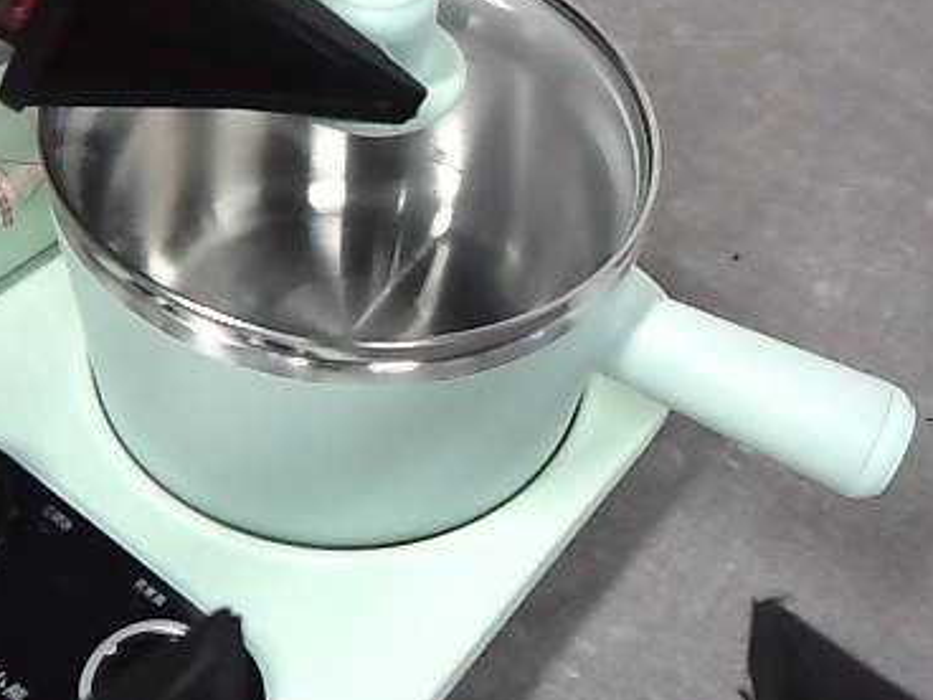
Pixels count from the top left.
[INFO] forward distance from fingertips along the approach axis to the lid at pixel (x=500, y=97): 225 mm
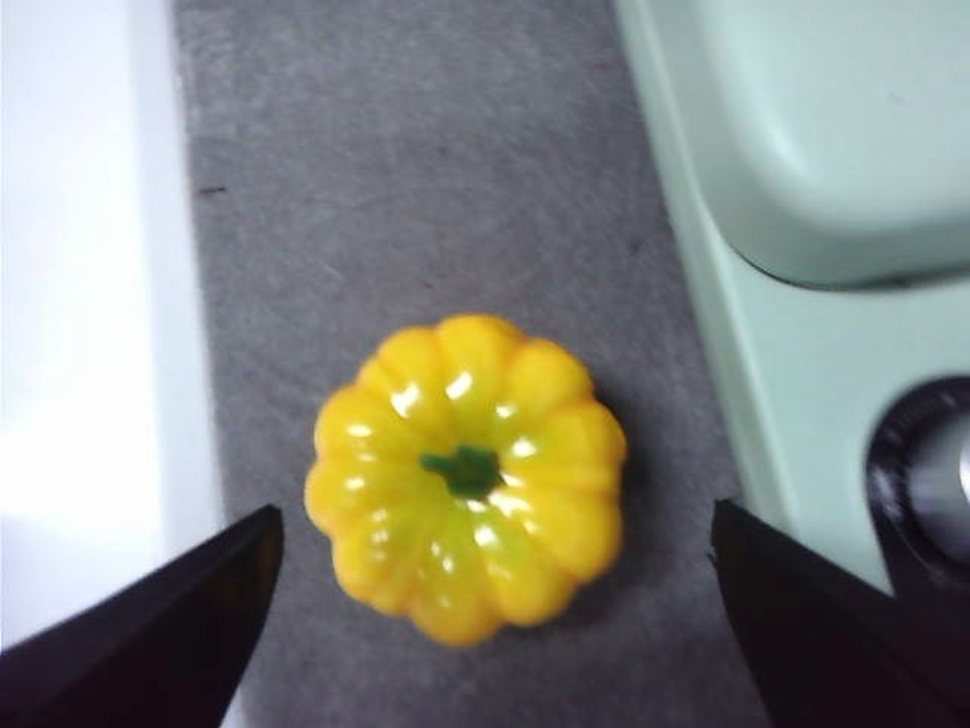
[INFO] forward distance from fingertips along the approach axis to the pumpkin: 31 mm
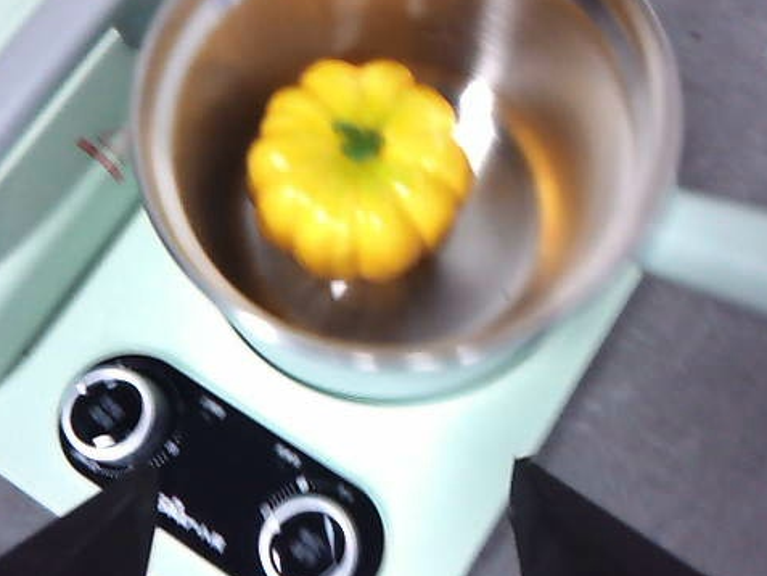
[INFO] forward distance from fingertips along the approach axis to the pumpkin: 138 mm
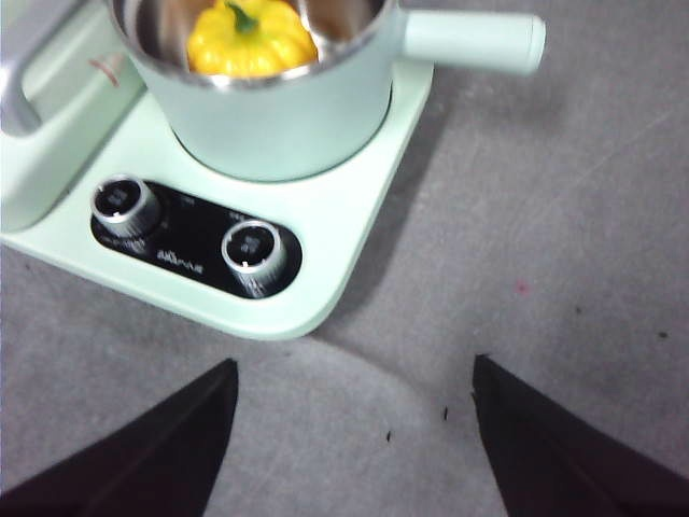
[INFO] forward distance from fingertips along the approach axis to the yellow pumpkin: 214 mm
